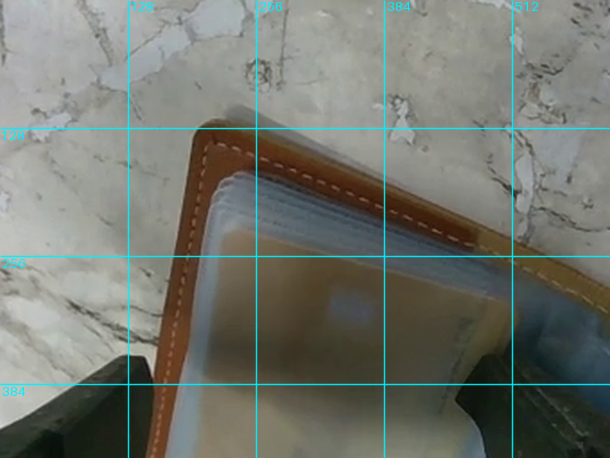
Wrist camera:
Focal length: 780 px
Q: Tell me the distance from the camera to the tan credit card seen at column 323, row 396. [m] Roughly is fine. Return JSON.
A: {"result_m": 0.15}
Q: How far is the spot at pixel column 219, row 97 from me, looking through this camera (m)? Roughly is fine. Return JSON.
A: {"result_m": 0.16}
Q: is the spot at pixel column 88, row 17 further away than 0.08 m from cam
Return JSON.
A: {"result": true}
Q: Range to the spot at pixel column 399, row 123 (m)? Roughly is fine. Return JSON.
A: {"result_m": 0.14}
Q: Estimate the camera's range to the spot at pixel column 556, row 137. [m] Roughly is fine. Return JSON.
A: {"result_m": 0.13}
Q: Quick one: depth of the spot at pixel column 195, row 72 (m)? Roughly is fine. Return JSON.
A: {"result_m": 0.16}
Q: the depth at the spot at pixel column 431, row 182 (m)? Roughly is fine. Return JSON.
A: {"result_m": 0.14}
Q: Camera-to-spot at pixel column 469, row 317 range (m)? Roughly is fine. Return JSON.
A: {"result_m": 0.14}
